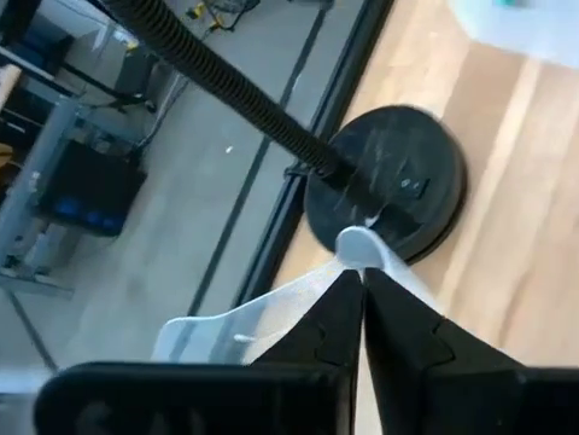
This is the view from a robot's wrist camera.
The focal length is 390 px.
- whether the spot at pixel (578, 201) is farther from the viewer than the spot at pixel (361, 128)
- No.
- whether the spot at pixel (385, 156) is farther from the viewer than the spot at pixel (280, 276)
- No.
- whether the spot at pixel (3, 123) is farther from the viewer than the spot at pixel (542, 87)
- Yes.
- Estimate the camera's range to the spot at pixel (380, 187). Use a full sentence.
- Relative to the camera, the spot at pixel (380, 187) sits at a depth of 11.1 inches.
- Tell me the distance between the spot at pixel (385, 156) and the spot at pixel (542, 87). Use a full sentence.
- The spot at pixel (385, 156) and the spot at pixel (542, 87) sit about 4.6 inches from each other.
